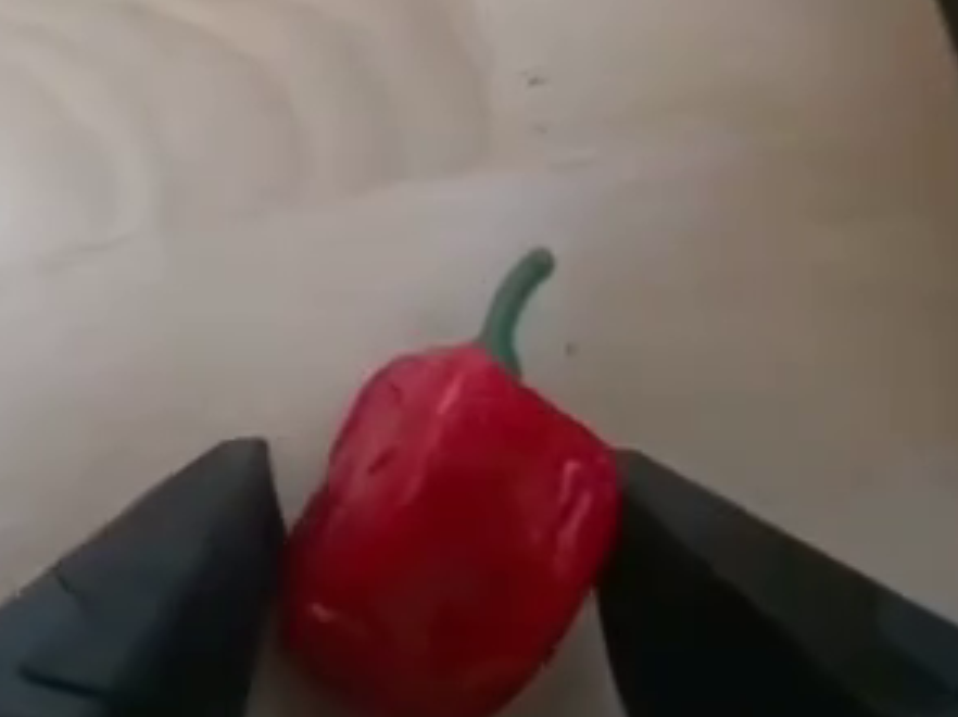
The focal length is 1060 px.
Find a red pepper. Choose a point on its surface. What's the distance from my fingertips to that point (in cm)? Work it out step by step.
Where the fingertips would meet: pixel (437, 480), depth ≈ 10.9 cm
Red pepper: pixel (448, 545), depth ≈ 8.6 cm
Forward = object depth - fingertip depth = 8.6 - 10.9 = -2.3 cm
Right of the fingertips ≈ -0.1 cm
Down from the fingertips ≈ 0.2 cm
Total distance = sqrt(forward^2 + right^2 + down^2) = sqrt((-2.3)^2 + (-0.1)^2 + 0.2^2) = 2.3 cm
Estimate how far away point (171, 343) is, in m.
0.103
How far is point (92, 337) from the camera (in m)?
0.102
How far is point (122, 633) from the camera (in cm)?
6.5
